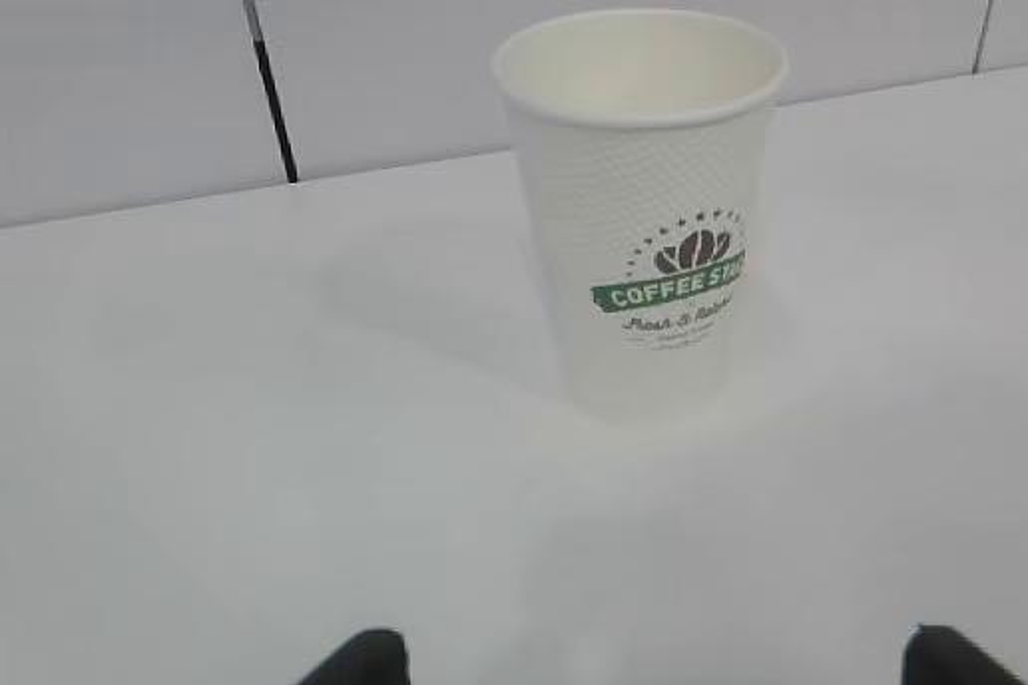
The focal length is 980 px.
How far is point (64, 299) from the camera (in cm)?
40.6
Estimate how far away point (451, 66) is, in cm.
48.5
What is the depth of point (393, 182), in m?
0.49
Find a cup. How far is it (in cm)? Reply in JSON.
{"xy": [642, 210], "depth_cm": 27.8}
